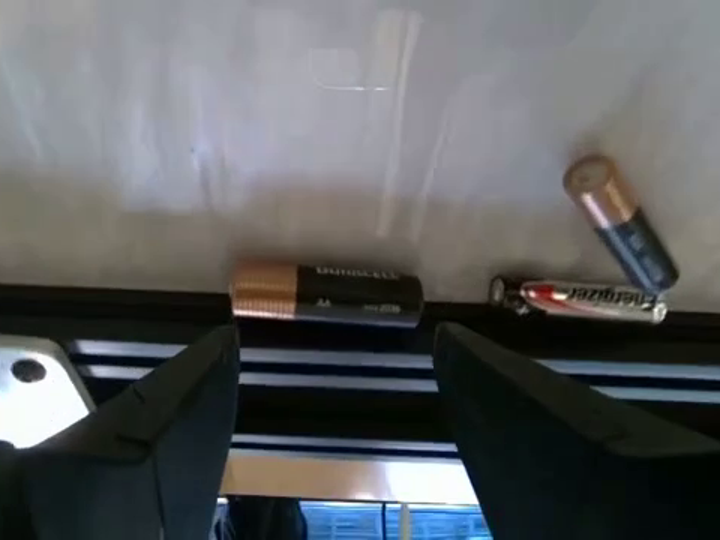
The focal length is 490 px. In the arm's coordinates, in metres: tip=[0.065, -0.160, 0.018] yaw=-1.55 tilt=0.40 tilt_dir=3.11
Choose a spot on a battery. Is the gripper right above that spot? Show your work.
Battery: at (278, 291)
Where the gripper would land: (334, 301)
Offset right in the picture ≈ -0.014 m
Offset up in the picture ≈ 0.001 m
Picture right, in the arm's axes = (cos(yaw), sin(yaw)) = (cos(-1.55), sin(-1.55)) = (0.021, -1.000)
Picture up, in the arm's axes = (-sin(yaw), cos(yaw)) = (1.000, 0.021)
Move = offset right × picture right + offset up × picture up = -0.014 × (0.021, -1.000) + 0.001 × (1.000, 0.021) = (0.001, 0.014) m
Target = tip + move = (0.065, -0.160) + (0.001, 0.014) = (0.066, -0.146) m
Distance to move = √(0.001² + 0.014²) = 0.014 m
Lined up (within 0.02 m)? 0.014 < 0.02, so yes
